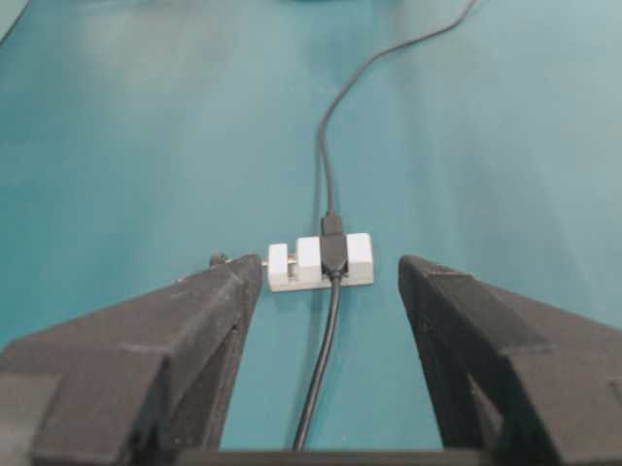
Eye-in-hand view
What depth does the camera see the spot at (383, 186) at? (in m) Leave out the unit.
0.456
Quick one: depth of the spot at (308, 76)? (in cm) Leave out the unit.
57.5
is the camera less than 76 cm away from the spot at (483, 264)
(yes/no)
yes
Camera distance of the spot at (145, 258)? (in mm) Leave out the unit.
429
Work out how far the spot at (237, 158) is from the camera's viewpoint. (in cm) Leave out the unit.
49.8
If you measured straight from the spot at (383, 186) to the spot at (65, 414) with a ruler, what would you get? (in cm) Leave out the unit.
38.3
